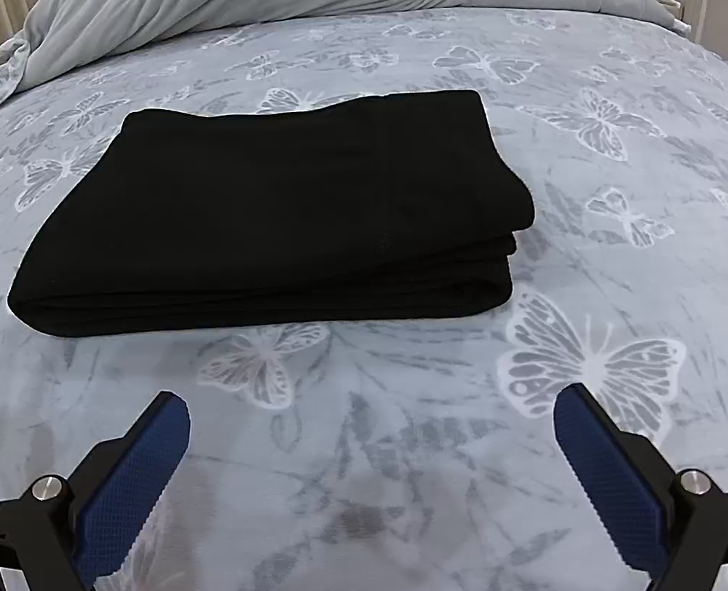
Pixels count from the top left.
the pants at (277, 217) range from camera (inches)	9.5
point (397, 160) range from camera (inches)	10.1
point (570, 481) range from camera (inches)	6.9
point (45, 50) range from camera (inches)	26.3
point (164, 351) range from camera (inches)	9.5
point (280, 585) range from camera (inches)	6.1
